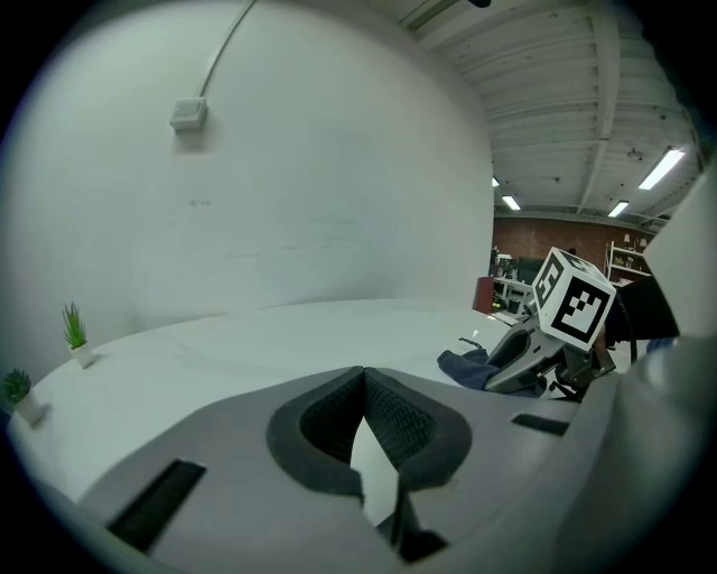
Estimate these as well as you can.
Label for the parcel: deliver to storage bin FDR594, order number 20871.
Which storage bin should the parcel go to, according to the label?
Storage bin FDR594
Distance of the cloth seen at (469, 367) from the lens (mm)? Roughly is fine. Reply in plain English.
The depth at the cloth seen at (469, 367) is 212 millimeters.
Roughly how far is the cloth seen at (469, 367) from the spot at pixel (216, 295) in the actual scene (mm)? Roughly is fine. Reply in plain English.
The straight-line distance between the cloth seen at (469, 367) and the spot at pixel (216, 295) is 604 millimeters.
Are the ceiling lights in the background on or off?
They are on.
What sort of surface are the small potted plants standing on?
A white tabletop
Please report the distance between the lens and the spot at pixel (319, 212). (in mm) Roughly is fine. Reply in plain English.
Looking through the camera, the spot at pixel (319, 212) is about 503 millimeters away.
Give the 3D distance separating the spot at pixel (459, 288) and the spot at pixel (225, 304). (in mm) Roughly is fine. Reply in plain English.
A straight line from the spot at pixel (459, 288) to the spot at pixel (225, 304) would be 1257 millimeters long.
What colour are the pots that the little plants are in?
The little plants are in white pots.
